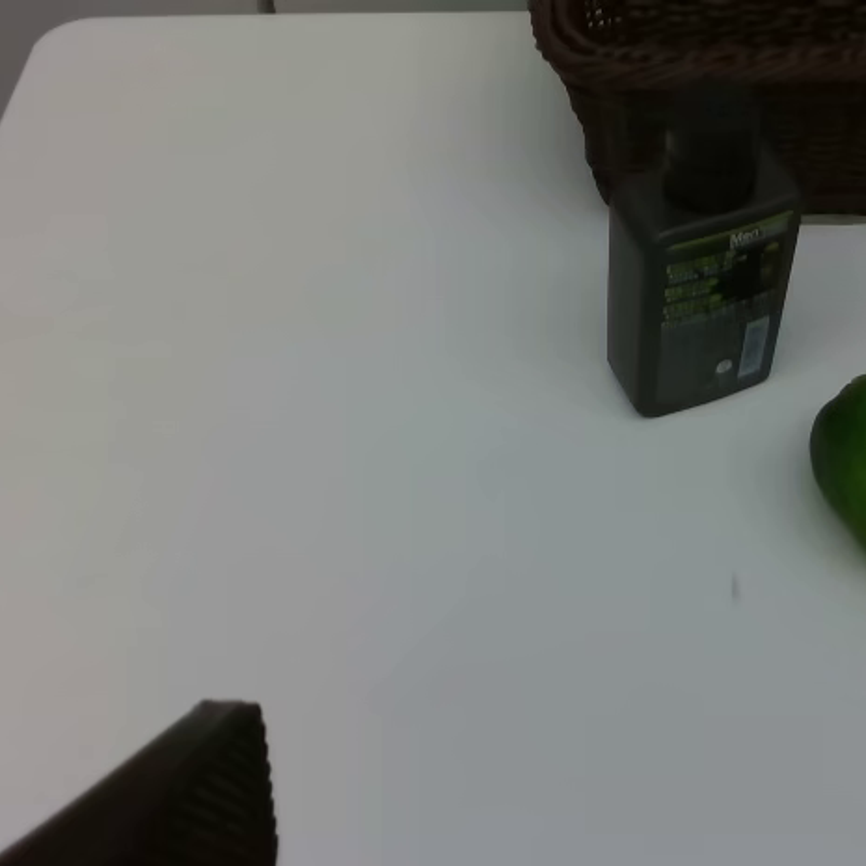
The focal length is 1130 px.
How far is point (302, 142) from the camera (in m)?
0.511
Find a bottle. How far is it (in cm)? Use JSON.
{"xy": [706, 224], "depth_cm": 32.8}
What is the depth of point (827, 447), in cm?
35.3
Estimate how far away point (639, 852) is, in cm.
30.4
